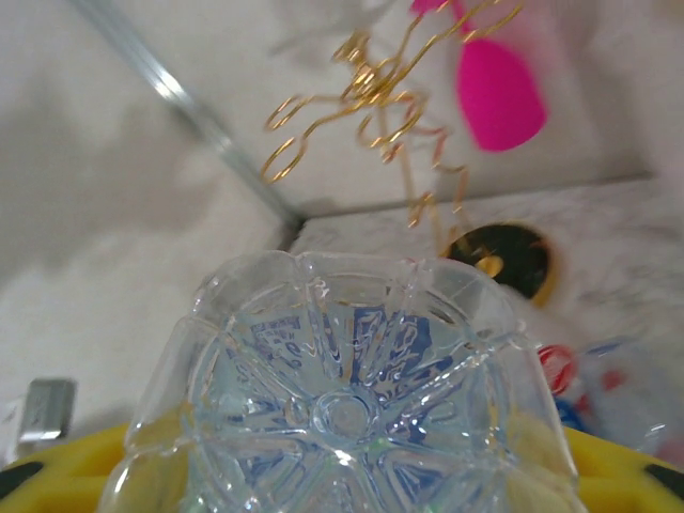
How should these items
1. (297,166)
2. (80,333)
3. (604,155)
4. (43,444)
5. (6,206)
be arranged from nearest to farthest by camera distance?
(43,444) → (604,155) → (6,206) → (80,333) → (297,166)

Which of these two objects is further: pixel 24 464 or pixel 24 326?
pixel 24 326

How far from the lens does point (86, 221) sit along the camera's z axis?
0.660 m

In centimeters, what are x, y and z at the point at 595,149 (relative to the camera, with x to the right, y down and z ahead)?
(31.5, -13.8, 51.7)

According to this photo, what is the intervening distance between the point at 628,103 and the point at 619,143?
0.185ft

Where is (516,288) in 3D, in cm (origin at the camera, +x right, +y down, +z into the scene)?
(20.0, 3.2, 47.9)

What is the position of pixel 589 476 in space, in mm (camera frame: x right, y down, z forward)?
(41, 36, 69)

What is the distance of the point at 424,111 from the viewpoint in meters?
0.577

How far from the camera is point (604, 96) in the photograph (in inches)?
18.12

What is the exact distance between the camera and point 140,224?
0.723 m

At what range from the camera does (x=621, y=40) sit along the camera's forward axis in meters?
0.409

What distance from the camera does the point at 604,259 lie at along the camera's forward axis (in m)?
0.461

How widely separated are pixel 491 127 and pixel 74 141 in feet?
2.011

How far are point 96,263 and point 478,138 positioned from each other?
59.9cm

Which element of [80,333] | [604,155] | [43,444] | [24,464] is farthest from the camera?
[80,333]

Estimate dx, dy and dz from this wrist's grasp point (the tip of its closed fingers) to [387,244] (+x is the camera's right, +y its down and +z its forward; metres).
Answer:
(0.075, -0.062, 0.607)

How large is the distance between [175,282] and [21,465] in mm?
752

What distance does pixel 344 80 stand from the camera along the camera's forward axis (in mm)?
587

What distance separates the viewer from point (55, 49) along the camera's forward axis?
634mm

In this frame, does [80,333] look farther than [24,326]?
Yes

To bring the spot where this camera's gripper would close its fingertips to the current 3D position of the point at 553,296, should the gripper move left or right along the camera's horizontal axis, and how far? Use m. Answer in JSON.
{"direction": "right", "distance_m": 0.236}

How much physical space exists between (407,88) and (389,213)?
0.794ft

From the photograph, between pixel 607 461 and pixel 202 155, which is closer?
pixel 607 461

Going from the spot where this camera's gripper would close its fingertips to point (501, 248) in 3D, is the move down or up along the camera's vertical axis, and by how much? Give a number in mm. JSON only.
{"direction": "up", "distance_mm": 51}

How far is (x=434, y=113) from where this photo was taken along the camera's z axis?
0.572m

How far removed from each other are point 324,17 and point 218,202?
1.413ft

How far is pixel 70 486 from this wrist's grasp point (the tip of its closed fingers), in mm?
52
